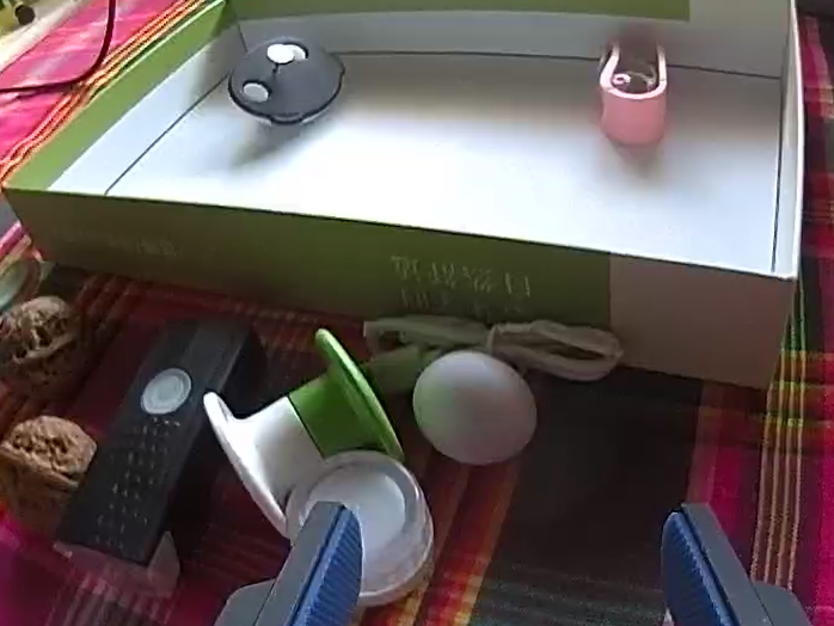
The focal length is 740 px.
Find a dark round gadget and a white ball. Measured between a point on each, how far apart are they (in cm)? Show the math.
Dark round gadget: pixel (281, 81), depth: about 25.3 cm
White ball: pixel (473, 404), depth: about 14.3 cm
Difference across the image: about 13.2 cm
Depth difference = 25.3 - 14.3 = 11.0 cm
Total distance = sqrt(difference across the image^2 + depth difference^2) = sqrt(13.2^2 + 11.0^2) = 17.2 cm
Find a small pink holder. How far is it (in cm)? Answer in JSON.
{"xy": [632, 86], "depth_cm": 22.9}
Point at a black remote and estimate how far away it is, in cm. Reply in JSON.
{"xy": [148, 480], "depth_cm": 13.8}
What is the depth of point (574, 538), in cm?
14.4
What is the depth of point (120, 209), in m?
0.186
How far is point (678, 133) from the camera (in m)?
0.227
